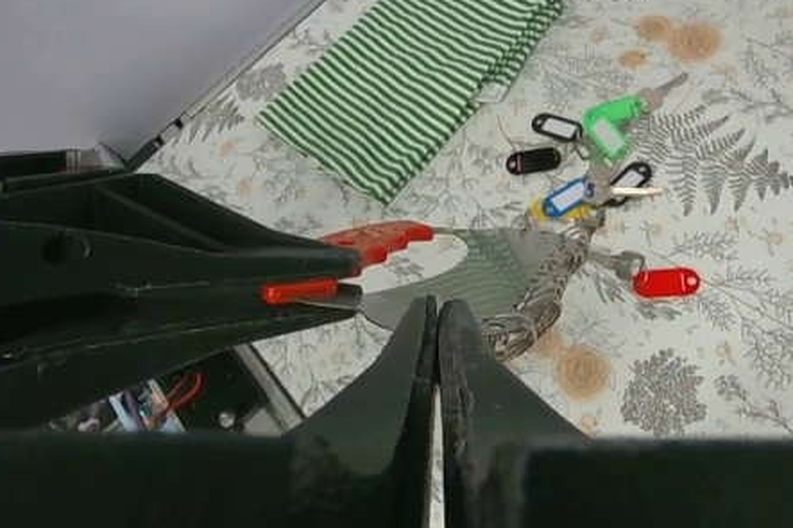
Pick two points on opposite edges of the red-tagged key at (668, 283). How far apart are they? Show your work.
Physical span: about 4.7 cm
Opposite edges: (634, 283), (699, 283)
Span in pixels = 699 - 634 = 65 px
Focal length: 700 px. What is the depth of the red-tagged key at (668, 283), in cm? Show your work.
Depth = focal length * physical span / span in pixels = 700 * 4.7 / 65 = 50.6 cm
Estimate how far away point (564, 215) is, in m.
0.579
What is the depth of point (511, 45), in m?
0.651
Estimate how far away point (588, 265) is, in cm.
55.6
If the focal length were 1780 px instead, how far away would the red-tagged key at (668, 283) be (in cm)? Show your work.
Depth = focal length * physical span / span in pixels = 1780 * 4.7 / 65 = 128.7 cm
